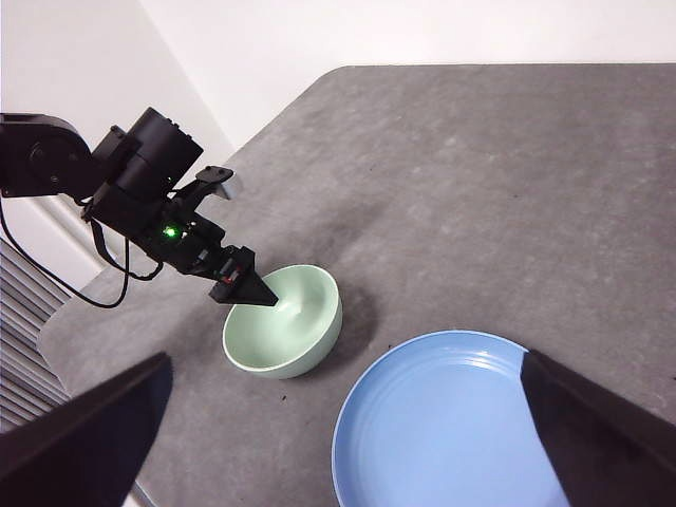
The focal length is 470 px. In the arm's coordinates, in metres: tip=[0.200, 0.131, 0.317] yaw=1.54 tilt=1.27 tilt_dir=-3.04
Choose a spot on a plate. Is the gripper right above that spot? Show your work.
Plate: pixel (454, 423)
Where the gripper would land: below the image
Gap right in the image: about -0.019 m
Gap up in the image: about 0.142 m
Image right, in the arm's axes = (cos(yaw), sin(yaw)) = (cos(1.54), sin(1.54)) = (0.031, 1.000)
Image up, in the arm's axes = (-sin(yaw), cos(yaw)) = (-1.000, 0.031)
Move = gap right * image right + gap up * image up = -0.019 * (0.031, 1.000) + 0.142 * (-1.000, 0.031) = (-0.143, -0.015) m
Goal = tip + move = (0.200, 0.131) + (-0.143, -0.015) = (0.057, 0.116) m
Distance to move = sqrt((-0.143)^2 + (-0.015)^2) = 0.144 m
Lined up (within 0.02 m)? 0.144 >= 0.02, so no
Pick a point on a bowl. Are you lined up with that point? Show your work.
Bowl: pixel (284, 323)
Where the gripper would land: below the image
Gap right in the image: about -0.191 m
Gap up in the image: about 0.297 m
Image right, in the arm's axes = (cos(yaw), sin(yaw)) = (cos(1.54), sin(1.54)) = (0.031, 1.000)
Image up, in the arm's axes = (-sin(yaw), cos(yaw)) = (-1.000, 0.031)
Move = gap right * image right + gap up * image up = -0.191 * (0.031, 1.000) + 0.297 * (-1.000, 0.031) = (-0.303, -0.182) m
Goal = tip + move = (0.200, 0.131) + (-0.303, -0.182) = (-0.103, -0.051) m
Distance to move = sqrt((-0.303)^2 + (-0.182)^2) = 0.353 m
Lined up (within 0.02 m)? 0.353 >= 0.02, so no
